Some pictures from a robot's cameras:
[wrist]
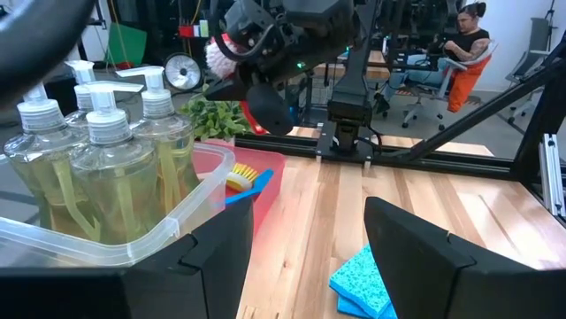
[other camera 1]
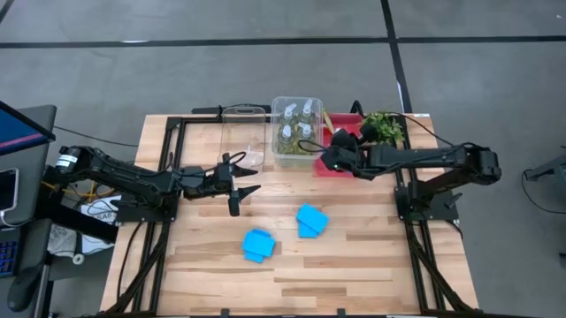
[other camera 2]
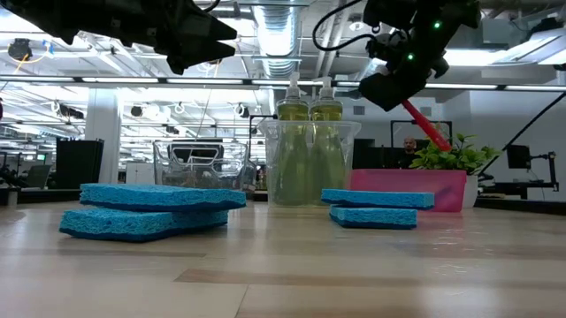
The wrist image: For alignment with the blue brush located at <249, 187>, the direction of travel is left.
